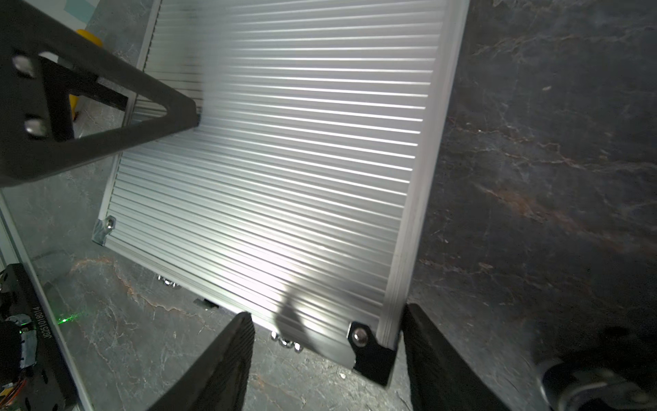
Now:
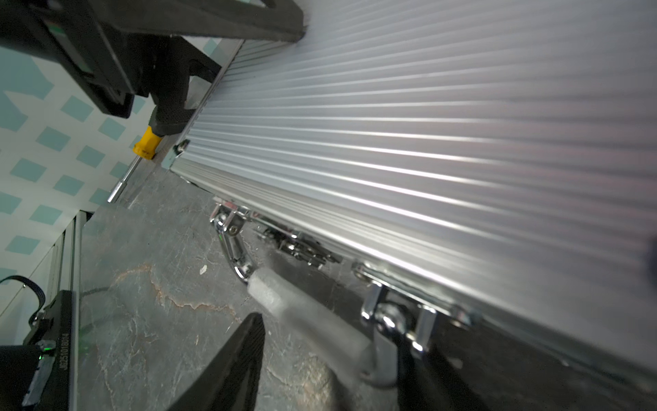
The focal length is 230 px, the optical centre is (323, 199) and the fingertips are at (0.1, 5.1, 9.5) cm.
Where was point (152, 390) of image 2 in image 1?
[144, 364]
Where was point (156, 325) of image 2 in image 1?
[135, 317]
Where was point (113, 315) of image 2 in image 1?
[85, 299]
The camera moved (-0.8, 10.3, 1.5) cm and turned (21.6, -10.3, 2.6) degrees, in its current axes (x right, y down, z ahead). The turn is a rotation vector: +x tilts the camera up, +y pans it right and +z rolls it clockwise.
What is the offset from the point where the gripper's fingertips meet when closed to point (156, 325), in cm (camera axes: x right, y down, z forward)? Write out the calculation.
In image 1: (135, 317)
Lens distortion: small
With the camera's turn undone = (135, 317) rotated by (-21.6, 10.3, -2.6) degrees = (158, 440)
Parallax in y = 440 - 325 = 115 px
Pixels from centre = 440 - 199 = 241 px
Depth = (focal length × move down - pixels from centre × move ahead) / parallax = (230 × 10.3 - 241 × 1.5) / 115 = (2369 - 361.5) / 115 = 2007.5 / 115 = 17.5 cm
Right of the camera ≈ -12.7 cm
Down from the camera ≈ 9.0 cm
From the fingertips = (right, down, depth) - fingertips = (-12.7, 9.0, 17.5) - (0.1, 5.1, 9.5) = (-12.8, 3.9, 8.0) cm
Between the fingers? no
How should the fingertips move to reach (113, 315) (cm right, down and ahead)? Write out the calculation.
In image 1: (85, 299)
Lens distortion: small
With the camera's turn undone = (85, 299) rotated by (-21.6, 10.3, -2.6) degrees = (117, 409)
Parallax in y = 409 - 315 = 94 px
Pixels from centre = 409 - 199 = 210 px
Depth = (focal length × move down - pixels from centre × move ahead) / parallax = (230 × 10.3 - 210 × 1.5) / 94 = (2369 - 315) / 94 = 2054 / 94 = 21.9 cm
Right of the camera ≈ -20.1 cm
Down from the camera ≈ 10.4 cm
From the fingertips = (right, down, depth) - fingertips = (-20.1, 10.4, 21.9) - (0.1, 5.1, 9.5) = (-20.2, 5.3, 12.4) cm
Between the fingers? no
